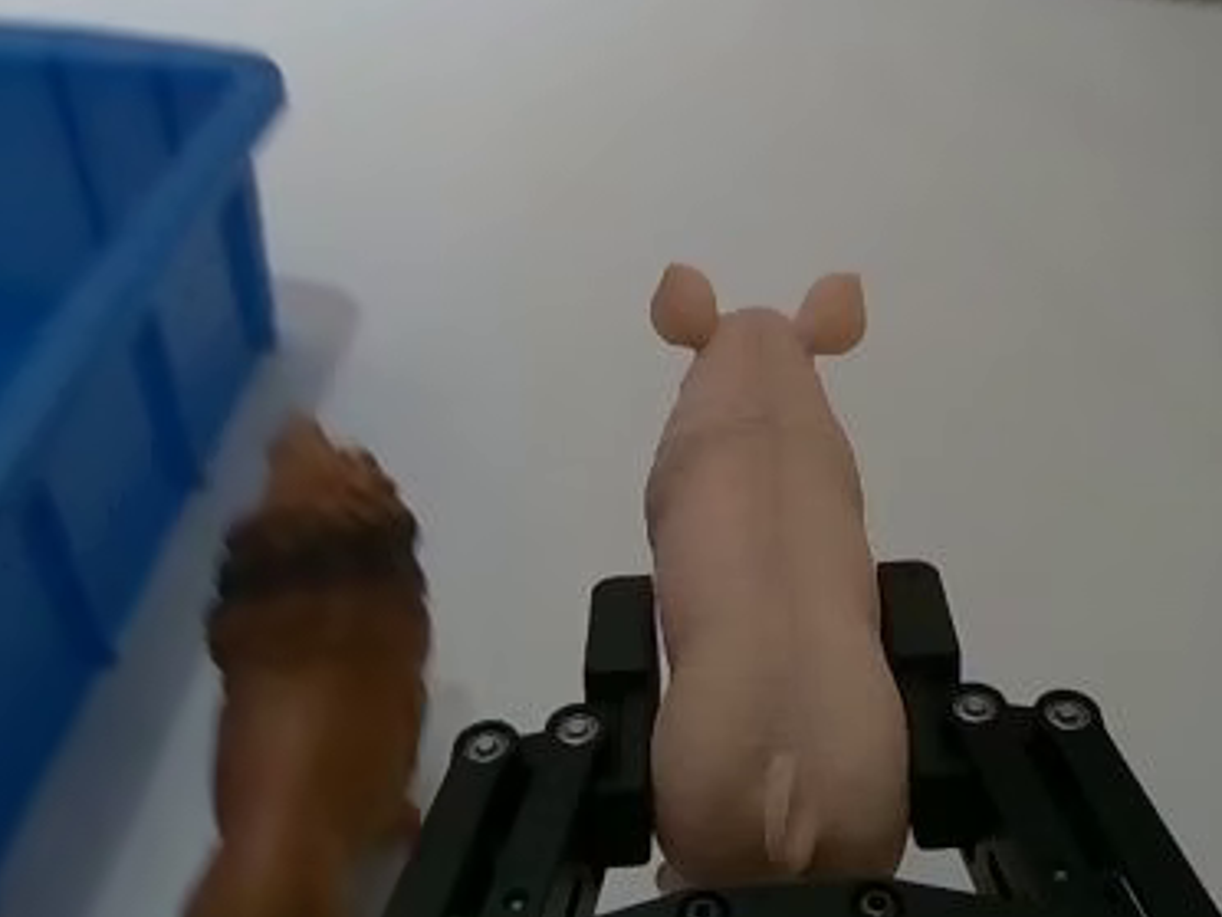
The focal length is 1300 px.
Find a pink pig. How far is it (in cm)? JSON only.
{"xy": [783, 757], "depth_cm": 14.1}
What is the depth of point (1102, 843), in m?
0.13
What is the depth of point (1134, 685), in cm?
27.3
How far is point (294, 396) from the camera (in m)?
0.32
